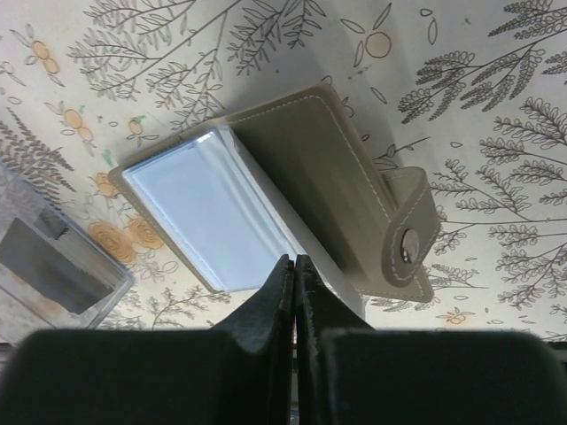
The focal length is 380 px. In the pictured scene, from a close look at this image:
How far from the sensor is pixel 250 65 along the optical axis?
6.34 inches

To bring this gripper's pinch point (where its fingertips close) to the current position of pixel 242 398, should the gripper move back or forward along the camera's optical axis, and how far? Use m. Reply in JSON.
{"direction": "back", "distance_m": 0.108}

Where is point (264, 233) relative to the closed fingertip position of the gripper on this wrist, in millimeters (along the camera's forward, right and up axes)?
(54, -15, 9)

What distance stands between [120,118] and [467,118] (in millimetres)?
169

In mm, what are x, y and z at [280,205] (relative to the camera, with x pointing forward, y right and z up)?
(190, -1, 3)

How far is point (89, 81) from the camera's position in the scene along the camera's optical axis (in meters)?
0.20

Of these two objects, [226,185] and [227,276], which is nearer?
[226,185]

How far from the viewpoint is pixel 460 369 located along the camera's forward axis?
0.101ft

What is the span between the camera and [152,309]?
321 mm

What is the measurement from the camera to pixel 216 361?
32mm

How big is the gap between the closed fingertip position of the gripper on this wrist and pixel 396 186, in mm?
53

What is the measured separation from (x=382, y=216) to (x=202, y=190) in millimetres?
92

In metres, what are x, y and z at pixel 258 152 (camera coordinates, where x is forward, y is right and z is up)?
(0.182, -0.012, 0.028)

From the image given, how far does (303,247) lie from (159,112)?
0.10 meters

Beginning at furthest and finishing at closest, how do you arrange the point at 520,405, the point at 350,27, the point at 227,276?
the point at 227,276
the point at 350,27
the point at 520,405

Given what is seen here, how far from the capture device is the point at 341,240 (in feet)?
0.64

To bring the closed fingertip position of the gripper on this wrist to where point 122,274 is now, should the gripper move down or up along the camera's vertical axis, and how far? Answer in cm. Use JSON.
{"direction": "down", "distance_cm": 2.7}

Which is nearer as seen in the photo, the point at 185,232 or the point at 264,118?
the point at 264,118

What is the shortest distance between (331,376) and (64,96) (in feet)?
0.76

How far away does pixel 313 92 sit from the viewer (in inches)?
5.95

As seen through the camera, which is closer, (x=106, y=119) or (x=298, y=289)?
(x=298, y=289)

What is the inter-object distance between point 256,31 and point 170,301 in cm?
22.2

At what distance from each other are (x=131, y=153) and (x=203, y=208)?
5.4 cm

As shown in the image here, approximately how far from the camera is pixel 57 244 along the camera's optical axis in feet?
0.93

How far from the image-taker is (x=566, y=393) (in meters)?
0.03

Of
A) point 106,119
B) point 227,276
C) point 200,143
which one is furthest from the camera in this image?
point 227,276

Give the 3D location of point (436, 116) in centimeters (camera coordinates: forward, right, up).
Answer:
(14.5, 5.9, 3.7)
